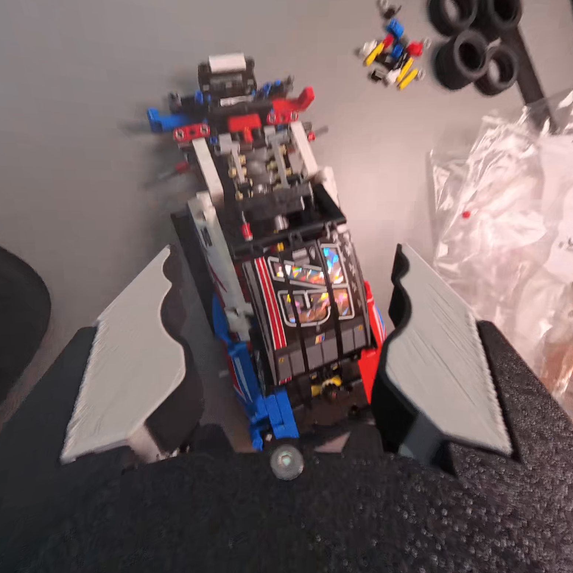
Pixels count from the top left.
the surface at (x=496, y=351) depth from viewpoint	7.8 centimetres.
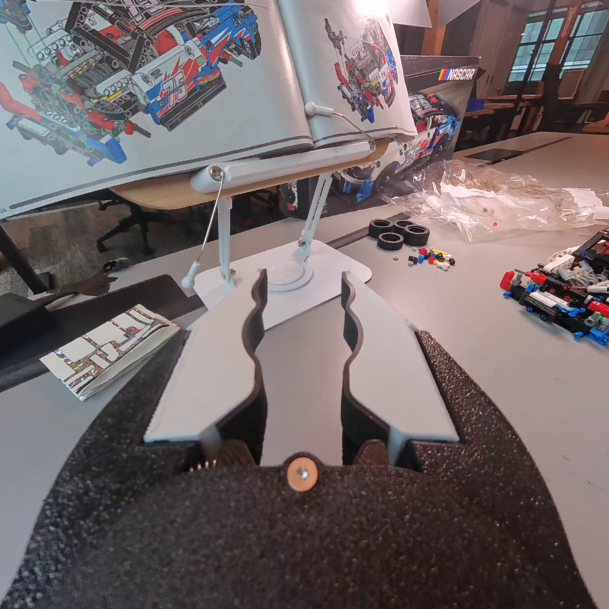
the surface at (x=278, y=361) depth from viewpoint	27.1 centimetres.
